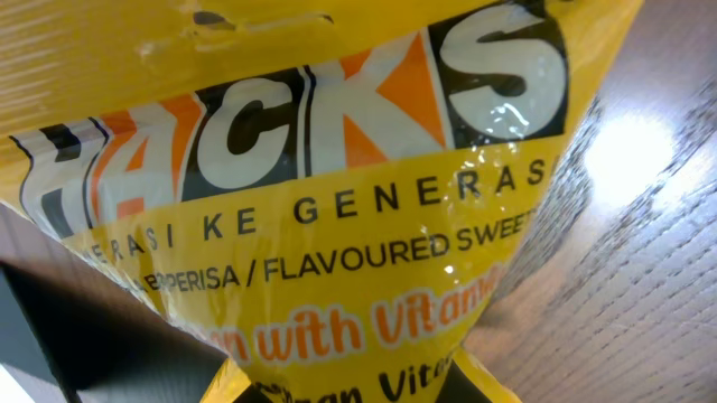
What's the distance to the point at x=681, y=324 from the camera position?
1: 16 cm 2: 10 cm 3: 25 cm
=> 2
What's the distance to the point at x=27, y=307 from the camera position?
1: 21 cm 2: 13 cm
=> 1
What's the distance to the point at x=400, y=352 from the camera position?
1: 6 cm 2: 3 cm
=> 1
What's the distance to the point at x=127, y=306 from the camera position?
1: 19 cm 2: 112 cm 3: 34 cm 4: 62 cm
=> 1
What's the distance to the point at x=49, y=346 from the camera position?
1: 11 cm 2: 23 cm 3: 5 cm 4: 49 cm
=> 2
